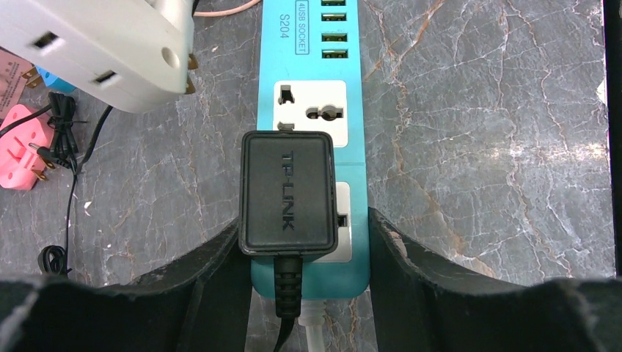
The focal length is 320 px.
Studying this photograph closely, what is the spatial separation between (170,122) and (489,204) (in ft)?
0.699

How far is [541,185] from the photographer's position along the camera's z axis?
0.147 metres

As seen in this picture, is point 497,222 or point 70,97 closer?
point 497,222

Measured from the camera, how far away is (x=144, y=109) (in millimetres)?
89

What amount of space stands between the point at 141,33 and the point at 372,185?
12.8 cm

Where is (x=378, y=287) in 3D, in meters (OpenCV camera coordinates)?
(0.023, 0.041, 0.117)

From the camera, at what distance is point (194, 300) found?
0.223 ft

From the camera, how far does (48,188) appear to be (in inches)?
10.54

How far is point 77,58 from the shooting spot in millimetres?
69

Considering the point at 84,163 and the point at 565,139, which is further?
the point at 84,163

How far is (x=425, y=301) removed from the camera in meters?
0.069

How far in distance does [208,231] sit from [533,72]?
0.204 meters

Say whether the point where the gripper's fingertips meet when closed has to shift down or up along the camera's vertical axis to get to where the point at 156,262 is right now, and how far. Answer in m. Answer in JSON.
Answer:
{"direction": "down", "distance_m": 0.040}

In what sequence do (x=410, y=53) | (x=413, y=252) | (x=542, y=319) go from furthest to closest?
(x=410, y=53) > (x=413, y=252) > (x=542, y=319)

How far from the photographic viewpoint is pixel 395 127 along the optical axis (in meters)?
0.174

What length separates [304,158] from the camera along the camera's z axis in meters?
0.090

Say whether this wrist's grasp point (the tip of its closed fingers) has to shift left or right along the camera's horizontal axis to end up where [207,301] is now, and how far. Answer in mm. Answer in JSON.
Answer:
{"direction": "left", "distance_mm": 24}

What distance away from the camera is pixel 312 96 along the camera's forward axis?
5.93 inches

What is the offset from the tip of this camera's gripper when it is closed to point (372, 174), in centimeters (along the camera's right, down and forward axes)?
(3.3, -2.0, 2.6)

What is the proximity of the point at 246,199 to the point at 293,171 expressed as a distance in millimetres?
15

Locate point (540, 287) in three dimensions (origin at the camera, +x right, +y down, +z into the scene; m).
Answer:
(0.028, 0.014, 0.039)

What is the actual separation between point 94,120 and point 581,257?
13.17 inches

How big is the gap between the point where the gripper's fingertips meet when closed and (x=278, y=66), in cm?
7.5

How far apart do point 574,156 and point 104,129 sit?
0.312 m

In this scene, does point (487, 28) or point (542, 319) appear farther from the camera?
point (487, 28)

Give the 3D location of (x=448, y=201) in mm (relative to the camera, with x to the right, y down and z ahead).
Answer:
(67, 12, 160)

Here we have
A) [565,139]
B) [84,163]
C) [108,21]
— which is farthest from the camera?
[84,163]
